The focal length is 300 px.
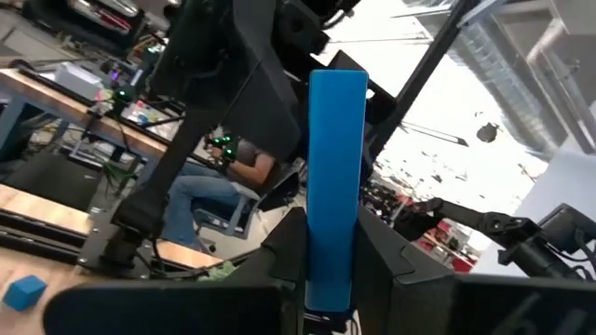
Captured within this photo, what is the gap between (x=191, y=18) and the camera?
141 millimetres

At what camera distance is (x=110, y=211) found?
702 millimetres

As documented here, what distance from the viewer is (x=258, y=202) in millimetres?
2043

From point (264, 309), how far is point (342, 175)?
5.6 cm

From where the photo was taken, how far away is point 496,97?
118.33 inches

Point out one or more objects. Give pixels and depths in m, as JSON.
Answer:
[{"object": "bar", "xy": [336, 148], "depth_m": 0.085}]

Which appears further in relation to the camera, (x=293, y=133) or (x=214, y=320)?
(x=293, y=133)

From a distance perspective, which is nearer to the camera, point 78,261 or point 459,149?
point 78,261

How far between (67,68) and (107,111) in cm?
36.4

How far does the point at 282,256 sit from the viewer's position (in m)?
0.07

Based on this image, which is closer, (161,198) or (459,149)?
(161,198)

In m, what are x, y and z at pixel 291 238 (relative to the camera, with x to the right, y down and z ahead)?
(-0.002, 0.018, 0.078)

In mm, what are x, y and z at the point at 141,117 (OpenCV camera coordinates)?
(-889, -295, 1678)

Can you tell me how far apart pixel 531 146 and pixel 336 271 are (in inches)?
160.76

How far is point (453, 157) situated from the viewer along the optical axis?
3.67 m

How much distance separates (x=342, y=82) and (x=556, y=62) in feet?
10.69

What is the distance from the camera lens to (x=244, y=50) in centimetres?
13.9

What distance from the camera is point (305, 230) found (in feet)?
0.28
